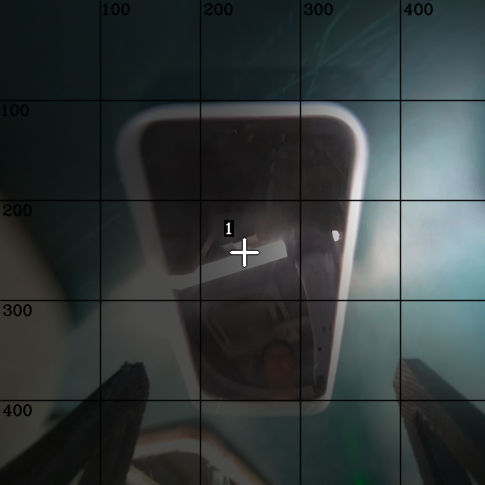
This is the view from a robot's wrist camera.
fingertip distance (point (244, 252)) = 4.7 centimetres
